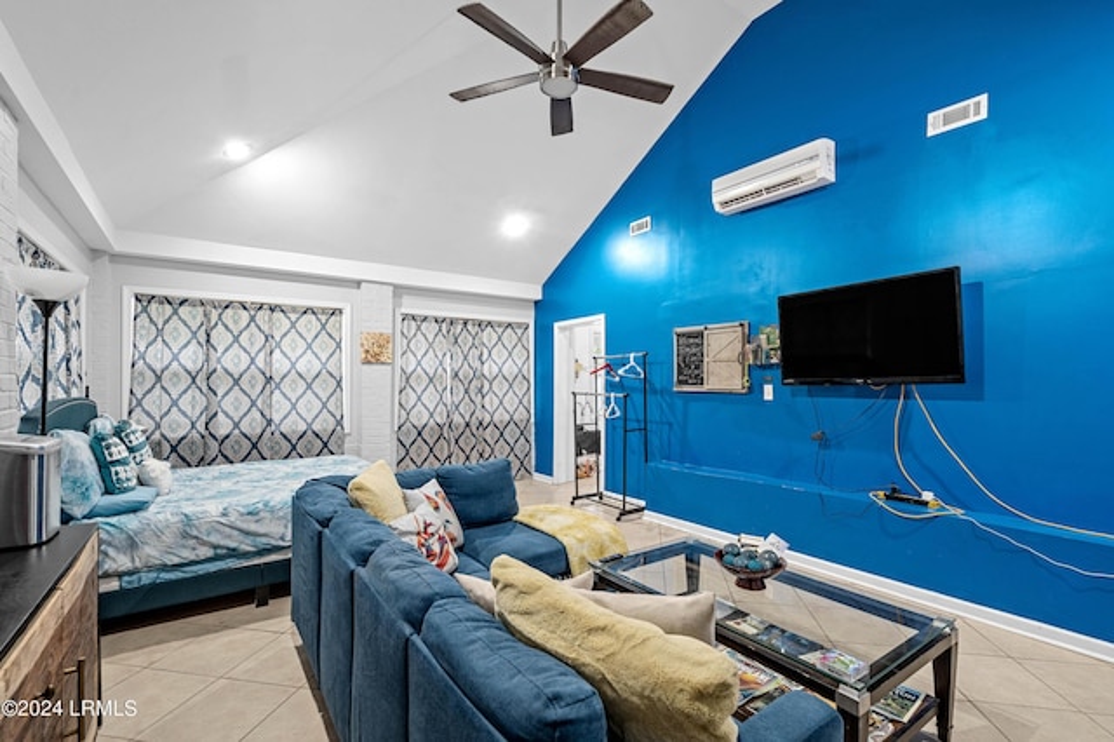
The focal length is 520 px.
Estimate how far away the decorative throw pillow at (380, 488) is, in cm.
240.6
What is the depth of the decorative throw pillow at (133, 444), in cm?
319.3
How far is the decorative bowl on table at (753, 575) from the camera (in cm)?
230.1
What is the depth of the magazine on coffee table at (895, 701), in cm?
184.7
